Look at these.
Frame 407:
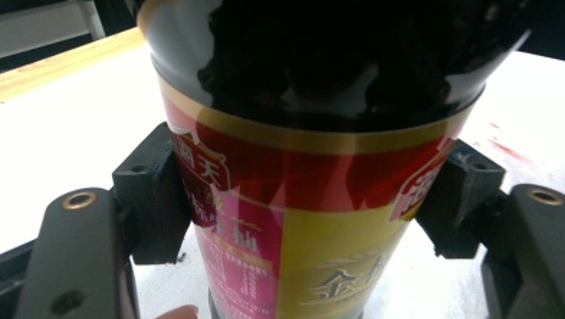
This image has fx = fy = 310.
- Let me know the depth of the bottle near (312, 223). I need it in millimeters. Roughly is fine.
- 67 millimetres
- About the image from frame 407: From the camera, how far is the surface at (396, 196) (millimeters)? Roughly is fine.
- 66 millimetres
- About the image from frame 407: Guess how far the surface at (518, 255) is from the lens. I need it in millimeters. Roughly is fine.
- 65 millimetres
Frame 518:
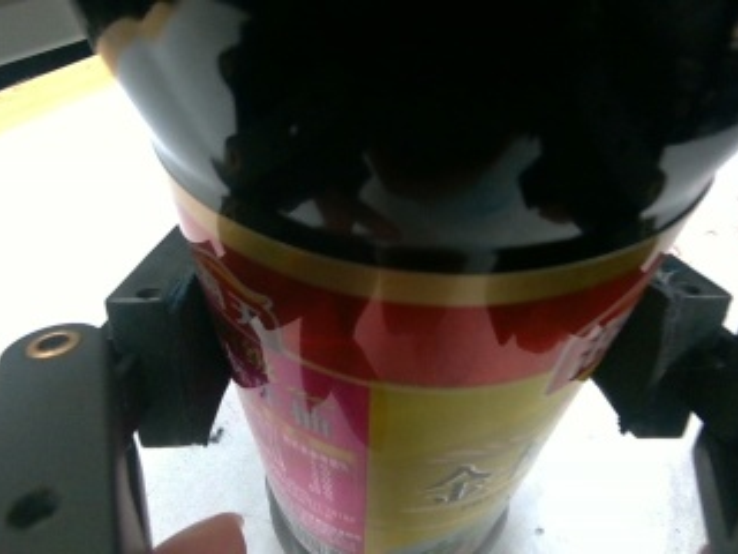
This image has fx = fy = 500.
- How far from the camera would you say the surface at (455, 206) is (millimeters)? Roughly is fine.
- 47 millimetres
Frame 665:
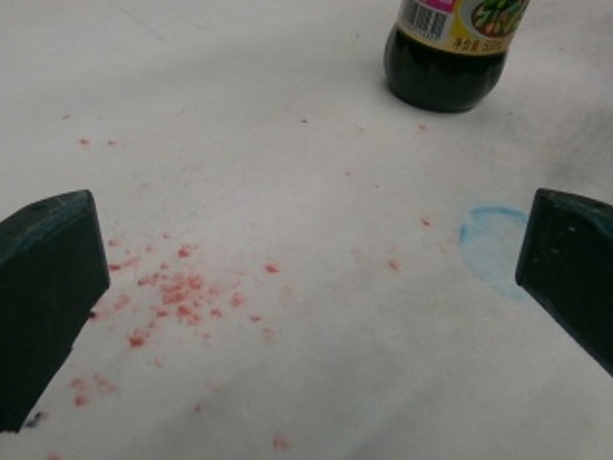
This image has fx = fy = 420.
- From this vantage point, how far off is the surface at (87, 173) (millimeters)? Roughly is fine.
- 210 millimetres
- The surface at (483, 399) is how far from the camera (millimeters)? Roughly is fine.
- 161 millimetres
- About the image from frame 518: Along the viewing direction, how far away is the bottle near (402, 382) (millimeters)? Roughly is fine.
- 66 millimetres
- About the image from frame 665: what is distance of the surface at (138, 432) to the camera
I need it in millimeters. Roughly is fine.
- 136 millimetres
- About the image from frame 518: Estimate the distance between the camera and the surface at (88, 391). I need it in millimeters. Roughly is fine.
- 63 millimetres
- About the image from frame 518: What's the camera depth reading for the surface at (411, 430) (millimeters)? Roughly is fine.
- 74 millimetres
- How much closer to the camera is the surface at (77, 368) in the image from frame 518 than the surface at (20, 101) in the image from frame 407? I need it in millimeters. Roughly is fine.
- 225 millimetres
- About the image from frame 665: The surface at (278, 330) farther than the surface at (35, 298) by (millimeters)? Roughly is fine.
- 105 millimetres
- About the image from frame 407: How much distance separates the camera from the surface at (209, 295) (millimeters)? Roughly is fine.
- 204 millimetres
